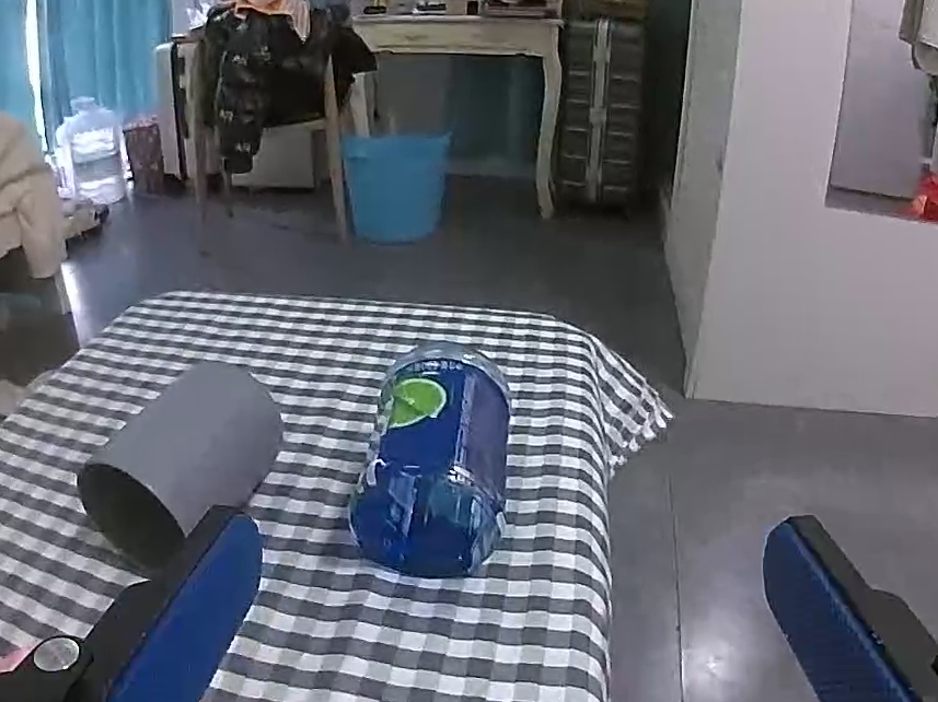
Do you know how wide the blue bottle is?
[A] 6 centimeters
[B] 16 centimeters
[C] 10 centimeters
Answer: [A] 6 centimeters
